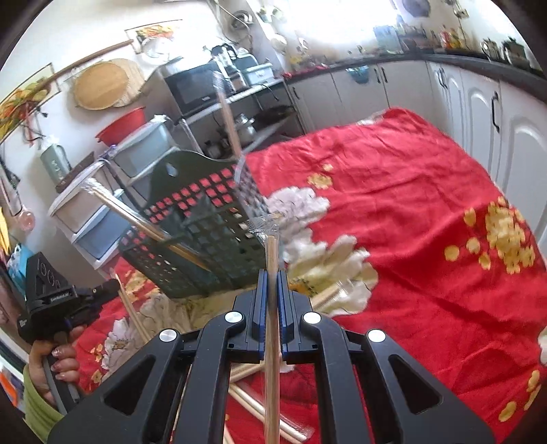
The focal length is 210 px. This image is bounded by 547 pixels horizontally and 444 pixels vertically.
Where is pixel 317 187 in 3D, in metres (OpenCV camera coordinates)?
(0.072, -0.058, 0.317)

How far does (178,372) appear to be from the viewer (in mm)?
56

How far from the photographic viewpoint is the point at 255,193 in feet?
0.693

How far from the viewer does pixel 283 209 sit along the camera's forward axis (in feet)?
1.014

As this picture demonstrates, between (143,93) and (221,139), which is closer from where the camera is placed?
(143,93)

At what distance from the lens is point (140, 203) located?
866mm

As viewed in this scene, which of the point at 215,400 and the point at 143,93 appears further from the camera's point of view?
the point at 143,93

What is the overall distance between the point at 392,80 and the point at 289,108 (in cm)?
93.1

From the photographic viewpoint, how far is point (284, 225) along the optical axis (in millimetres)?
282

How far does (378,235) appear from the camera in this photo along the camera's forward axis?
0.660ft

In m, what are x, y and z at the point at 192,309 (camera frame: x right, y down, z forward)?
(-0.096, 0.104, 0.228)

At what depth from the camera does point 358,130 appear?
41.0 centimetres

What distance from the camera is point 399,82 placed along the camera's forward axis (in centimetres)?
111.0

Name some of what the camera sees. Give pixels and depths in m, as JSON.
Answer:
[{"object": "basket", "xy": [204, 235], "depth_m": 0.186}, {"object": "microwave", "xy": [194, 85], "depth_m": 0.914}, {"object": "cloth", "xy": [427, 239], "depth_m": 0.164}]

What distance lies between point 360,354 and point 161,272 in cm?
23.1

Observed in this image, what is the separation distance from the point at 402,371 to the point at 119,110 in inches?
58.13

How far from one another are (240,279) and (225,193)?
0.327 ft

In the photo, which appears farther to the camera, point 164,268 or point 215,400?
point 164,268
